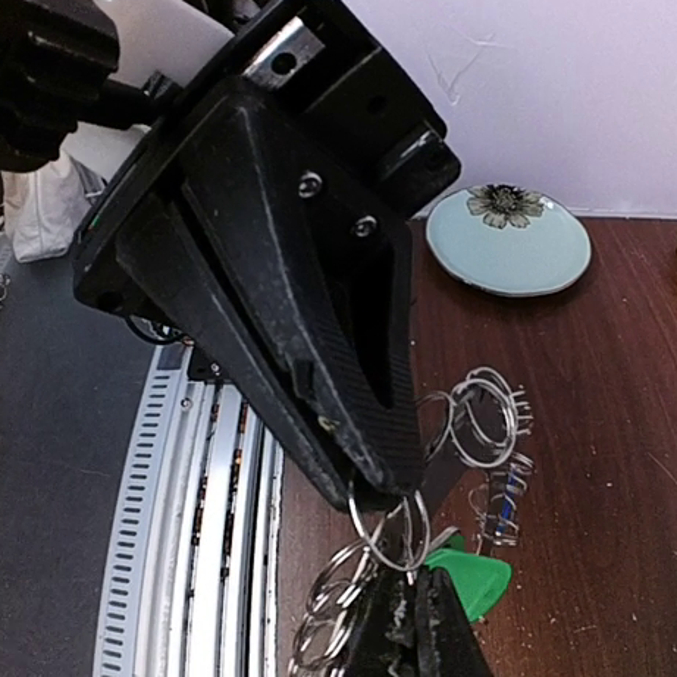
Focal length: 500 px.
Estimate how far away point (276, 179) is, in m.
0.088
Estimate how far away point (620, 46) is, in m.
0.517
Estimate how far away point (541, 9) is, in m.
0.488
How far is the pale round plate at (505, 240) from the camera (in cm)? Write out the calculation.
True size ≈ 19.5 cm
Opposite edges: (429, 220), (588, 262)
Size in pixels = √((588 - 429)² + (262 - 220)²) = 164 px
Distance = focal length · true size / size in pixels = 500 · 19.5 / 164 = 59.5 cm
